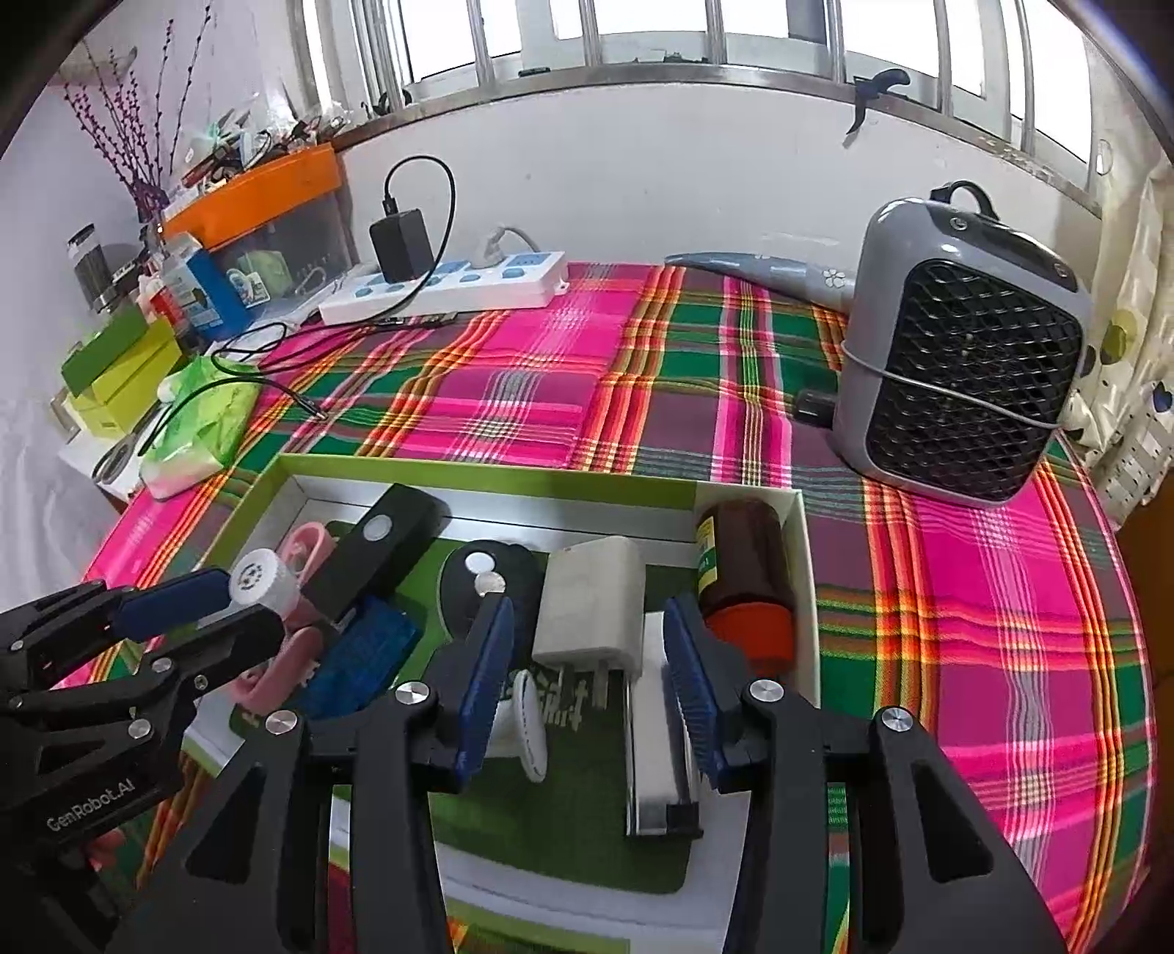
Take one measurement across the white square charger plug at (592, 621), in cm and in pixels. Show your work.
Physical size: about 3.3 cm
Edge pixels: (538, 620), (643, 623)
Apparent size = sqrt((643 - 538)^2 + (623 - 620)^2) = 105 px
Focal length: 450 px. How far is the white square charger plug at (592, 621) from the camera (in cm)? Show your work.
Depth = focal length * physical size / apparent size = 450 * 3.3 / 105 = 14.1 cm
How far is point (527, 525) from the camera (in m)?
0.185
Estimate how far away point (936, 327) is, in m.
0.120
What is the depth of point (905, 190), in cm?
32.6
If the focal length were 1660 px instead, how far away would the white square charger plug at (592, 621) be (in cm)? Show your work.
Depth = focal length * physical size / apparent size = 1660 * 3.3 / 105 = 52.2 cm
